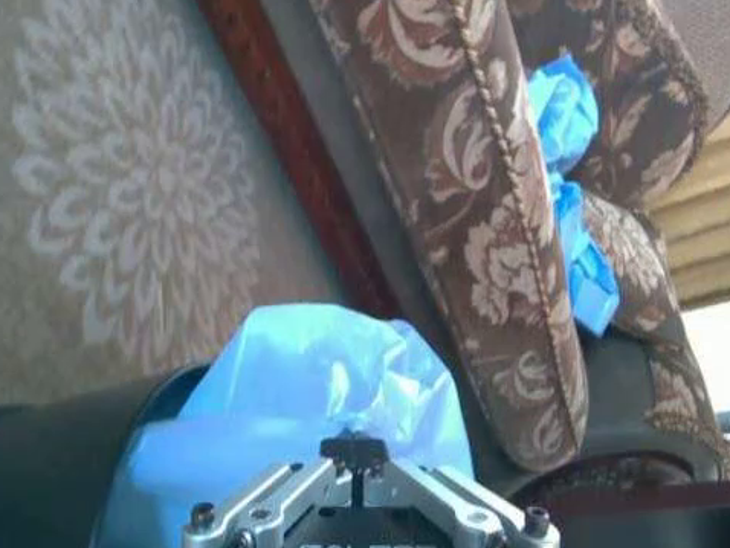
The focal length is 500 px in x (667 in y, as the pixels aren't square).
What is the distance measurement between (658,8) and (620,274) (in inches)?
21.31

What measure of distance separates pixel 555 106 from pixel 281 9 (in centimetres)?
68.8

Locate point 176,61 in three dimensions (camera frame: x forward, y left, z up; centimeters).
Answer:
(77.3, 30.0, 25.3)

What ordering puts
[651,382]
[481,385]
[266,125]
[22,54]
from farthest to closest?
[651,382] > [481,385] > [266,125] > [22,54]

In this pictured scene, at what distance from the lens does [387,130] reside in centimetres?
72.1

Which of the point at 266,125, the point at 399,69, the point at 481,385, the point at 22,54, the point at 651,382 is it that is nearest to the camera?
the point at 22,54

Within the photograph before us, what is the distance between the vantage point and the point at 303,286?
1017 millimetres

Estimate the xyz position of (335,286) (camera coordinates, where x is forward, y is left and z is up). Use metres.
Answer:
(1.132, 0.070, -0.021)

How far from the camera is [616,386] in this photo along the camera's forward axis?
1275 mm

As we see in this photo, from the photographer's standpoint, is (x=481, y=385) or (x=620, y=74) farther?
(x=620, y=74)

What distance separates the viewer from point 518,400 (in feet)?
3.439

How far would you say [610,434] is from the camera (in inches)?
49.23

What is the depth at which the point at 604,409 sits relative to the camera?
49.85 inches

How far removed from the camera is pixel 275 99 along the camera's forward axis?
792 mm

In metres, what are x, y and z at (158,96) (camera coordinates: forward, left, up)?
(0.725, 0.310, 0.199)

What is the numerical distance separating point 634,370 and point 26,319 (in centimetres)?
129.7

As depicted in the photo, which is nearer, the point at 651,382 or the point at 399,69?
the point at 399,69

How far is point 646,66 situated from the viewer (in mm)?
1387

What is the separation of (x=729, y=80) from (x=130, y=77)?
6.141 feet

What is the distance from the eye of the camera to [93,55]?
2.062 feet

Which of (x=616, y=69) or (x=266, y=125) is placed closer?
(x=266, y=125)

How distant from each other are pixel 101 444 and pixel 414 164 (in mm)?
545

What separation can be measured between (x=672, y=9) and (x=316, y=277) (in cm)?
125.6
